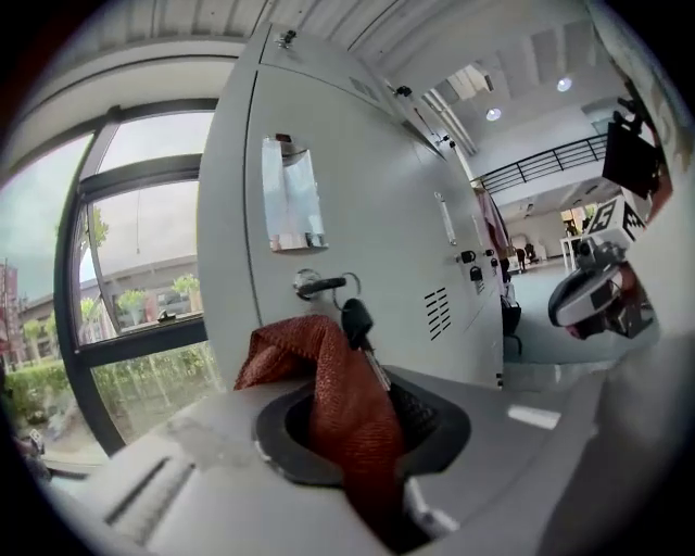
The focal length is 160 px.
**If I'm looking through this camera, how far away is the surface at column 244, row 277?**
Around 8.7 centimeters

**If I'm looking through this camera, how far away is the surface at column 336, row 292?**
Around 12.2 centimeters

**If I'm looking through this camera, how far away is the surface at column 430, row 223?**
Around 23.3 centimeters

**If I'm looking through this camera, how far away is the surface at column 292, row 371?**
Around 8.6 centimeters

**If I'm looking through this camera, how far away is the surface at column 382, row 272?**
Around 15.4 centimeters

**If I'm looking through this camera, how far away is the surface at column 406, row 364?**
Around 15.8 centimeters

